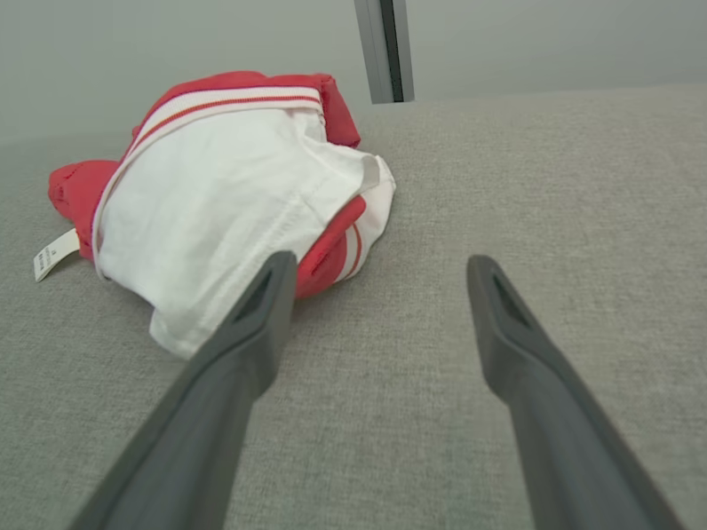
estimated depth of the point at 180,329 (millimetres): 152
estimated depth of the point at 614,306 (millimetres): 169
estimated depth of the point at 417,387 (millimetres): 162
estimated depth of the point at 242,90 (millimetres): 201
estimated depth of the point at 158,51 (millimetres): 705
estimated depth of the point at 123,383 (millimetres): 192
